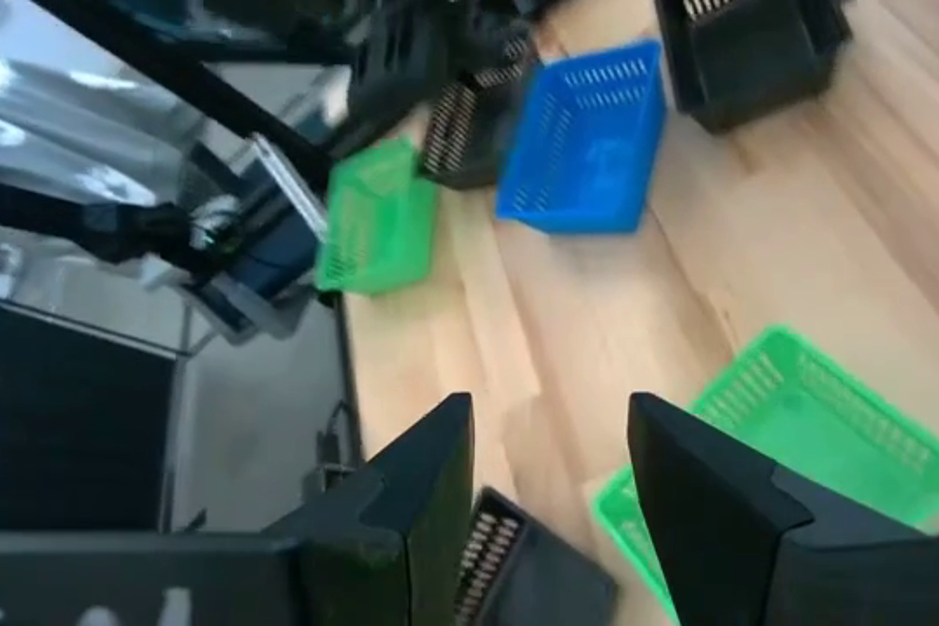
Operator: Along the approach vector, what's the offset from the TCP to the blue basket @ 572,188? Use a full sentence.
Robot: In the pointing direction, the distance still to close between the jaws and the blue basket @ 572,188 is 41.8 cm.
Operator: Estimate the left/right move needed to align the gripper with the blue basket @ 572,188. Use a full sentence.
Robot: The lateral move that lines the hand up with the blue basket @ 572,188 is 4.9 cm right.
